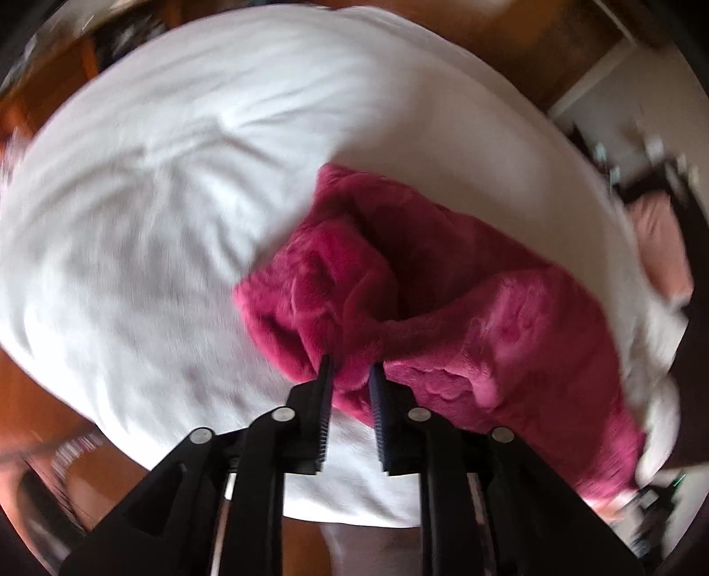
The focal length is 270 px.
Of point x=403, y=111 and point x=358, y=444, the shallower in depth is point x=358, y=444.
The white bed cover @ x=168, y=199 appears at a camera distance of 23.8 cm.
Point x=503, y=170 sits 33.9 cm from the camera.
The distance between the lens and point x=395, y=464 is 6.7 cm.
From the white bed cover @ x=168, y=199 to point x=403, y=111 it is 31.4 cm.
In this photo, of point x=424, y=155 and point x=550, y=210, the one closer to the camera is point x=424, y=155.
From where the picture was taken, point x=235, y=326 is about 22.8 cm away.
